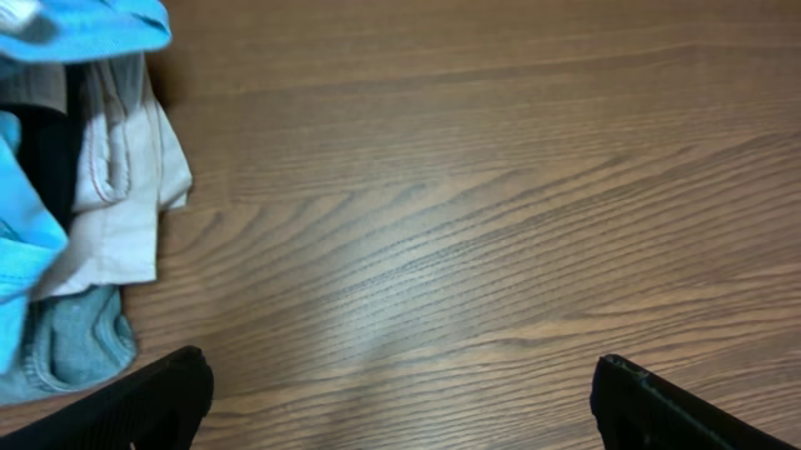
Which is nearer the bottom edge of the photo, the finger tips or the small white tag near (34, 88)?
The finger tips.
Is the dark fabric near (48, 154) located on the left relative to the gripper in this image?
Yes.
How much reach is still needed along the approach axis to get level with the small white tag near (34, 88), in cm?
13.1 centimeters.
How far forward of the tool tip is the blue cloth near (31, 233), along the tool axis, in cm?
9.2 centimeters.
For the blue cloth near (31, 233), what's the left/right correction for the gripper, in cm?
Left: 16.8 centimeters.
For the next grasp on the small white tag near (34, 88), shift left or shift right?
Left.
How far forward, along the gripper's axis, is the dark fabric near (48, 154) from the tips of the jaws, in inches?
4.9 inches.
